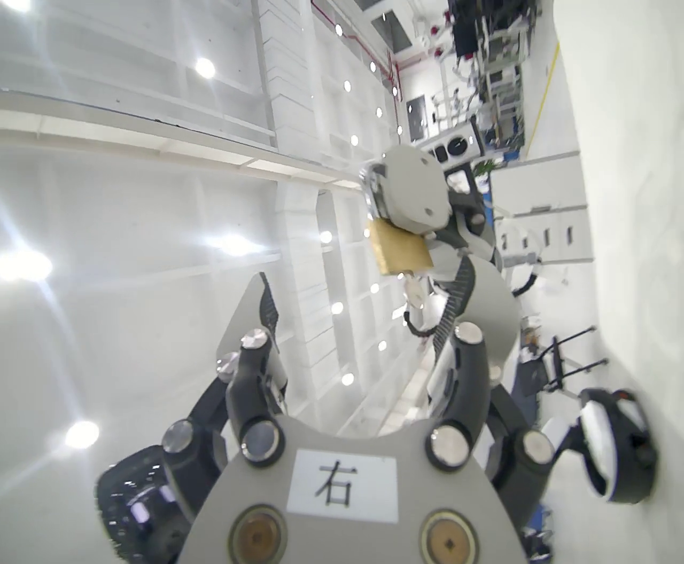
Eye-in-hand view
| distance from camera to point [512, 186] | 1.72 meters |
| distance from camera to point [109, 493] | 0.46 meters |
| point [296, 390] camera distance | 3.93 meters |
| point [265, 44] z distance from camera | 3.68 meters |
